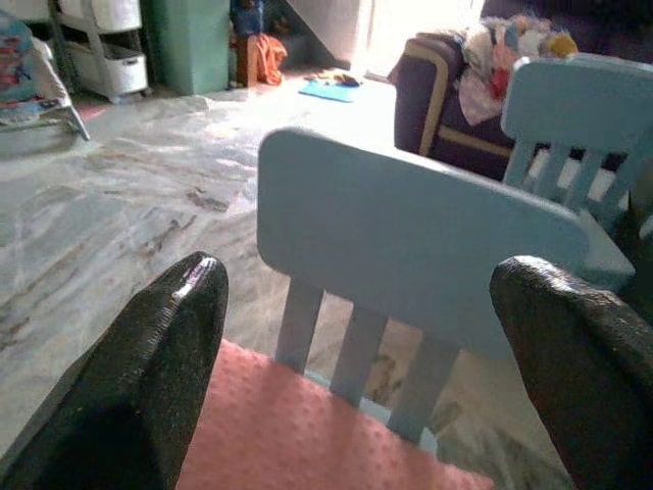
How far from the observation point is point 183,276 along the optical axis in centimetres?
8.5

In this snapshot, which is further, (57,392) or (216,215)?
(216,215)

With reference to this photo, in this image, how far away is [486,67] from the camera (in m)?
1.732

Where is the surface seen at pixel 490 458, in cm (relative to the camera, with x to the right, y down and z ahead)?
(34.2, 46.0, 86.0)

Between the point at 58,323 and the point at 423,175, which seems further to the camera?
the point at 58,323

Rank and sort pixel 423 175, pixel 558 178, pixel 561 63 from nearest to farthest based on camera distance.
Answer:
pixel 423 175, pixel 561 63, pixel 558 178

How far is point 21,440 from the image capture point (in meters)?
0.061

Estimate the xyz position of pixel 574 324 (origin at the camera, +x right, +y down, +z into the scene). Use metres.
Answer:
(0.043, 0.015, 0.072)

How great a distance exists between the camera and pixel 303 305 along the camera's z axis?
564mm

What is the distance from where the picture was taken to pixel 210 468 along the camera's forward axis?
0.430 meters

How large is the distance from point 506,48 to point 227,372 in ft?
5.682

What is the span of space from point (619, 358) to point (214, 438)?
470 mm

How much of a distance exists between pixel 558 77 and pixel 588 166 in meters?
0.277

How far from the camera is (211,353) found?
0.303 ft

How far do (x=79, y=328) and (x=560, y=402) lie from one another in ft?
3.770

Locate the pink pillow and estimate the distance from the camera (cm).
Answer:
(295,433), 46.7 cm

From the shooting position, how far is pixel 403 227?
0.460 metres

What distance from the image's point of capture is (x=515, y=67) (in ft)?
3.284
